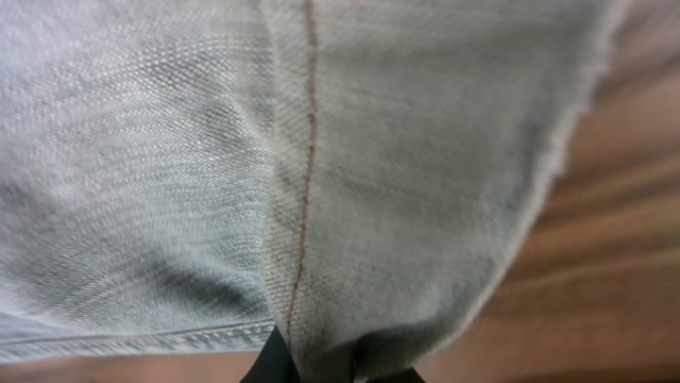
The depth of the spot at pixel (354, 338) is 7.8 centimetres.
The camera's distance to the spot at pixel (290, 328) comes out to 7.5 centimetres.
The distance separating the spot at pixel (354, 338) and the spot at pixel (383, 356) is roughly 1.5 centimetres.
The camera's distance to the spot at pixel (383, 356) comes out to 6.4 centimetres.
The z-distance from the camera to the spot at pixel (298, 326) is 7.6 centimetres.
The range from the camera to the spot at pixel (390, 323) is 8.3 centimetres.
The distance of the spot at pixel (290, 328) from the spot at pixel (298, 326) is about 0.2 centimetres.
